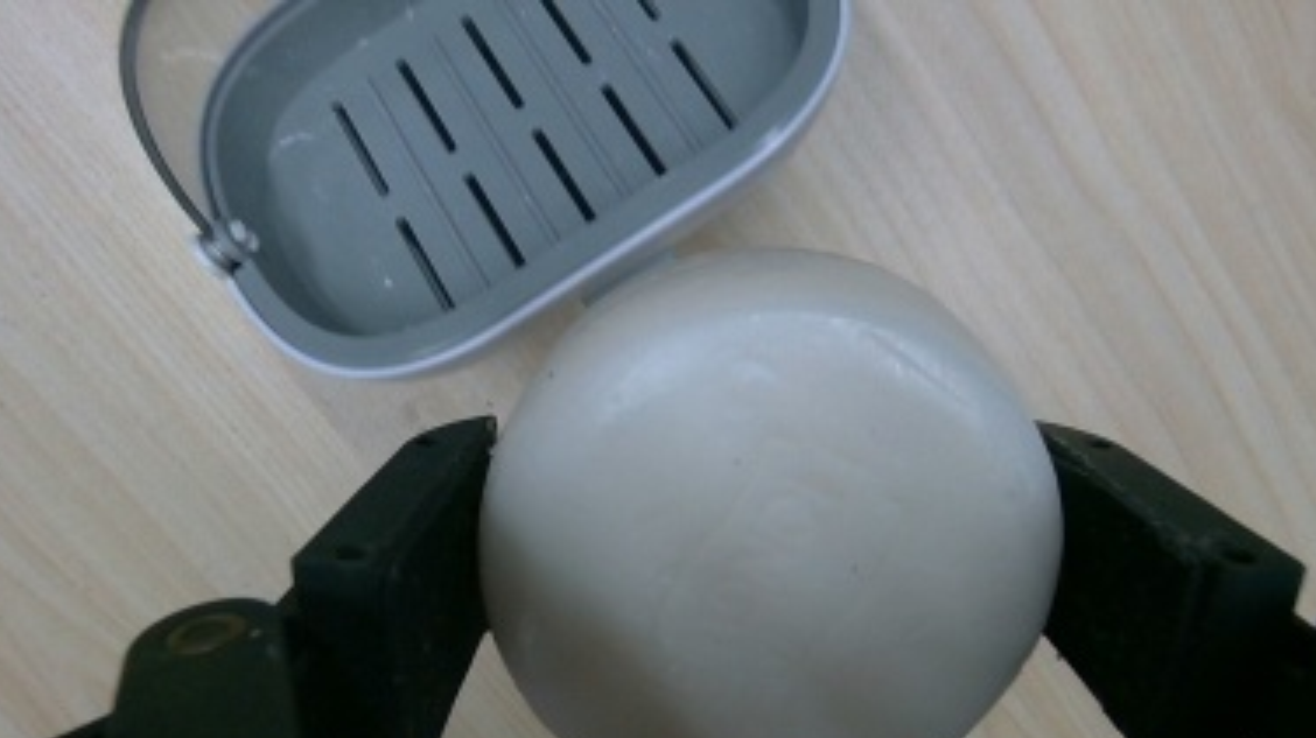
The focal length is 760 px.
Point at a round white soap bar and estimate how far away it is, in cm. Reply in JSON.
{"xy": [775, 501], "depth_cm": 7.6}
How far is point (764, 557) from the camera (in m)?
0.08
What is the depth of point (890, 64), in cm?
18.8
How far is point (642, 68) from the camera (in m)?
0.16
